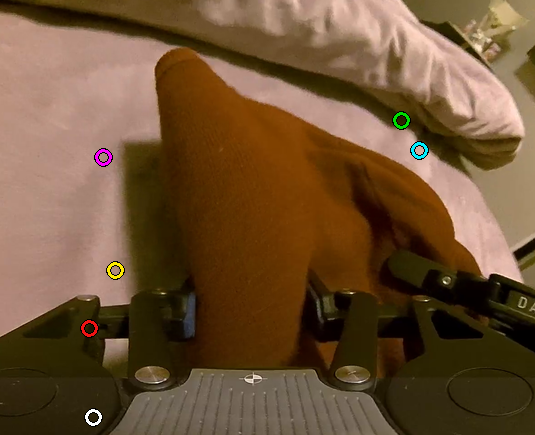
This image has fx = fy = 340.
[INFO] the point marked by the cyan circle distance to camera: 498 mm
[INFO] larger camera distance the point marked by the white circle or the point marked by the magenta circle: the point marked by the magenta circle
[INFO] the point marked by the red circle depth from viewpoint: 76 mm
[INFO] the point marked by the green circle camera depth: 522 mm
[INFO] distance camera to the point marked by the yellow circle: 183 mm
